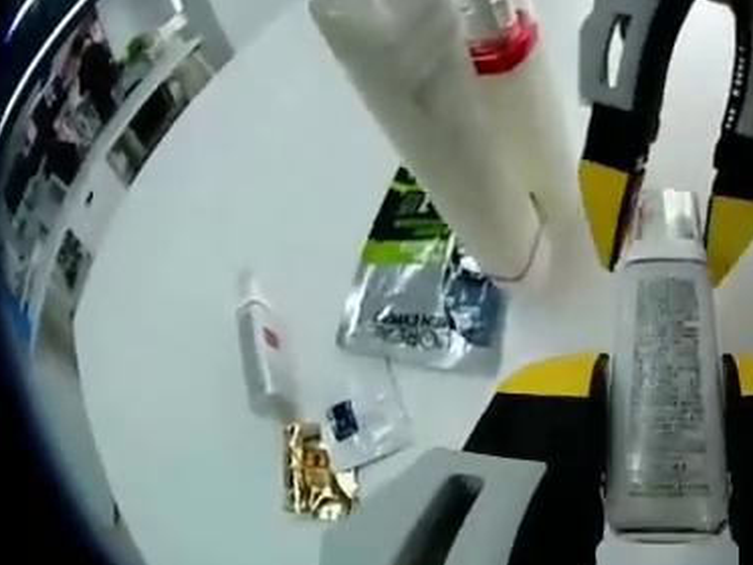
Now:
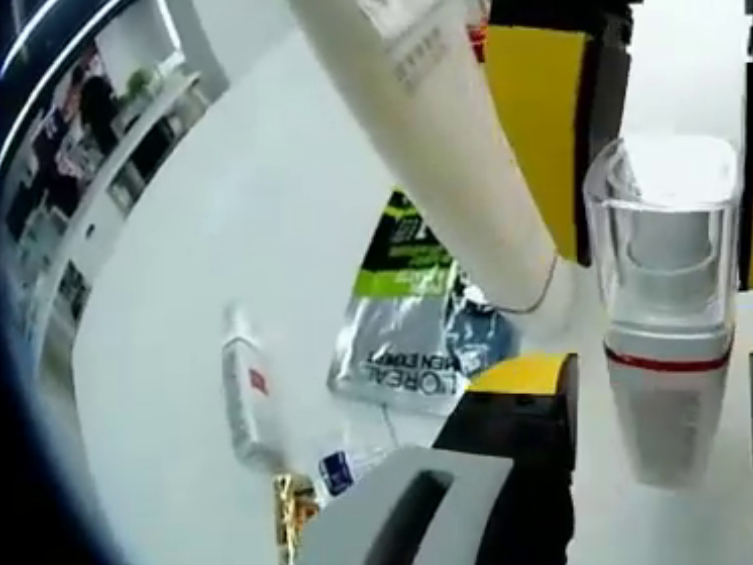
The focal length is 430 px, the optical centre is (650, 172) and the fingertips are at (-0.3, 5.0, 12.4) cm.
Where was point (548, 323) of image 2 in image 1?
[530, 290]
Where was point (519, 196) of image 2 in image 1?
[510, 184]
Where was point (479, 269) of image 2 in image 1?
[475, 245]
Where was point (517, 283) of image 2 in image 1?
[507, 257]
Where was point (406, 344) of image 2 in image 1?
[408, 305]
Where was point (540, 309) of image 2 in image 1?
[524, 278]
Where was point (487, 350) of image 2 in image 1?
[478, 311]
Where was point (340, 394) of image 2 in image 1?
[347, 349]
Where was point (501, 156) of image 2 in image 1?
[497, 154]
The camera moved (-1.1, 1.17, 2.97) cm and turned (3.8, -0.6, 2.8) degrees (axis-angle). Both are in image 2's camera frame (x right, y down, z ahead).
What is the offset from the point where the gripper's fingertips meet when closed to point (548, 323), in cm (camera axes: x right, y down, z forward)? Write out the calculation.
In image 1: (530, 290)
Lens distortion: small
Corrected for the turn = (530, 290) rotated by (-3.8, 0.6, -2.8) degrees = (539, 327)
Parallax in x = 539 − 548 = -9 px, too small to triangulate
Estimated depth ≈ 18.1 cm
Right of the camera ≈ -4.6 cm
Down from the camera ≈ 6.8 cm
From the fingertips = (right, down, depth) − fingertips = (-4.6, 6.8, 18.1) − (-0.3, 5.0, 12.4) = (-4.3, 1.8, 5.7) cm
Between the fingers? no
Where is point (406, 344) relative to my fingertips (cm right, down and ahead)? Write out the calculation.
In image 1: (408, 305)
Lens distortion: too large to triangulate
Estimated depth ≈ 18.3 cm
Right of the camera ≈ -12.6 cm
Down from the camera ≈ 8.9 cm
From the fingertips = (right, down, depth) − fingertips = (-12.6, 8.9, 18.3) − (-0.3, 5.0, 12.4) = (-12.3, 3.9, 5.9) cm
Between the fingers? no
